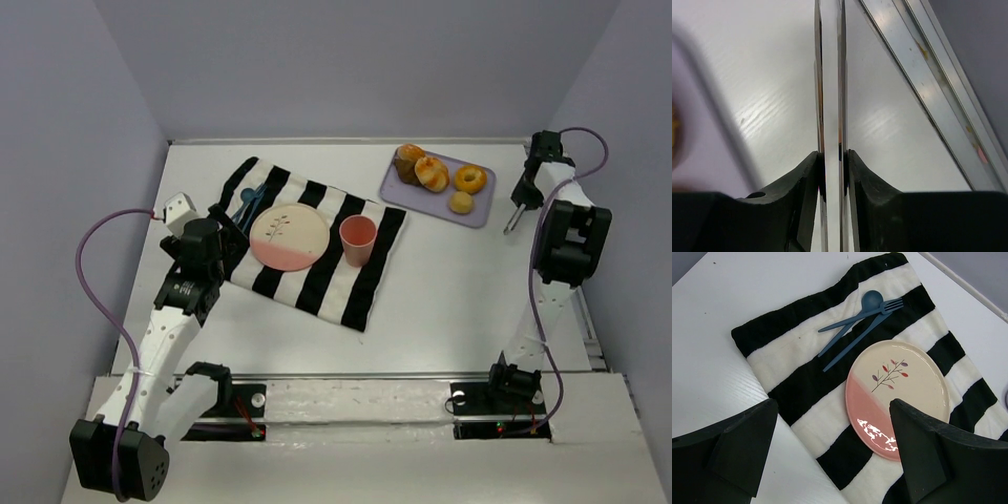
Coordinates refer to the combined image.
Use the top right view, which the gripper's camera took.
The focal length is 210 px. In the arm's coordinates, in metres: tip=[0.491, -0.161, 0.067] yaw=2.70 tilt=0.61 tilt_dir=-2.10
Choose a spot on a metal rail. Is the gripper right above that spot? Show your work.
Metal rail: pixel (934, 89)
Going straight down, the gripper lands at: (833, 148)
Gap right in the image ≈ 0.091 m
Gap up in the image ≈ 0.041 m
Image right, in the arm's axes = (cos(yaw), sin(yaw)) = (cos(2.70), sin(2.70)) = (-0.904, 0.427)
Image up, in the arm's axes = (-sin(yaw), cos(yaw)) = (-0.427, -0.904)
Move = gap right × image right + gap up × image up = 0.091 × (-0.904, 0.427) + 0.041 × (-0.427, -0.904) = (-0.100, 0.002) m
Goal = tip + move = (0.491, -0.161) + (-0.100, 0.002) = (0.391, -0.159) m
Distance to move = √((-0.100)² + 0.002²) = 0.100 m
Lined up (within 0.02 m)? 0.100 ≥ 0.02, so no
